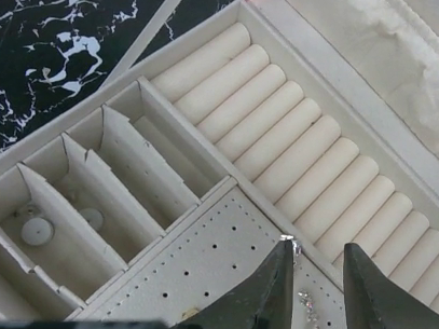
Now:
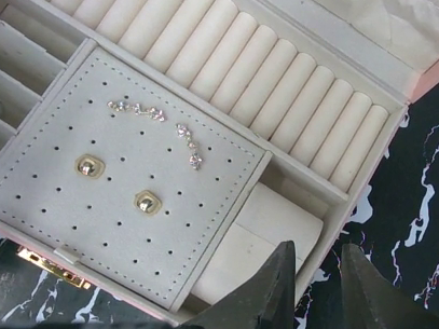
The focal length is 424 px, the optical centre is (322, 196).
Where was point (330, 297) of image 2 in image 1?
out of view
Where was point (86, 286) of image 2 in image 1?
out of view
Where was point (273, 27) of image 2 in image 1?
[411, 197]
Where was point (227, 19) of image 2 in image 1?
[367, 180]
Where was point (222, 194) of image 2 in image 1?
out of view
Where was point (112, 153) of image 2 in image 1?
hidden
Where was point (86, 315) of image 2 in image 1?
out of view
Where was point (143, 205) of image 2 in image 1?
out of view
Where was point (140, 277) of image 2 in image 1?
out of view
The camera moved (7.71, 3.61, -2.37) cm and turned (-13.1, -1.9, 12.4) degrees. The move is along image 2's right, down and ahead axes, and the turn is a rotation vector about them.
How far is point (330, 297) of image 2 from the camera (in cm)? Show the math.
In image 1: out of view, so can't triangulate
Estimated depth ~ 31.1 cm
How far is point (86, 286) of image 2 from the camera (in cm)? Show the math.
In image 1: out of view, so can't triangulate
Estimated depth ~ 20.9 cm
